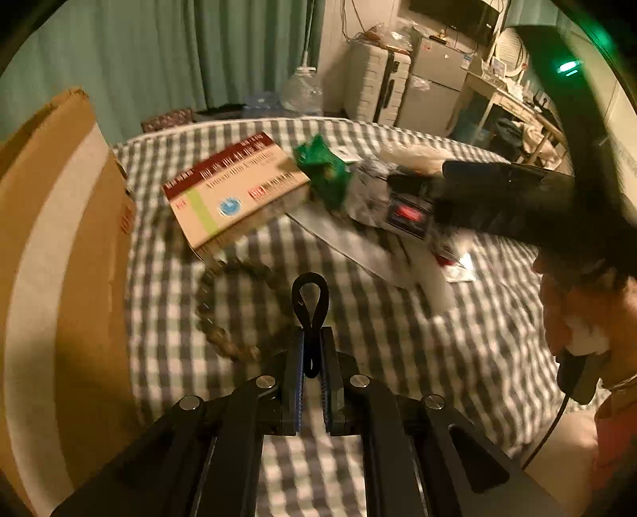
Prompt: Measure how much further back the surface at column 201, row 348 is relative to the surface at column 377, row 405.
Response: about 87 mm

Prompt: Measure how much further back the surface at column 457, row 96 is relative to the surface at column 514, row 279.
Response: about 891 mm

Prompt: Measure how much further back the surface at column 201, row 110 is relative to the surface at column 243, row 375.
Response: about 1306 mm

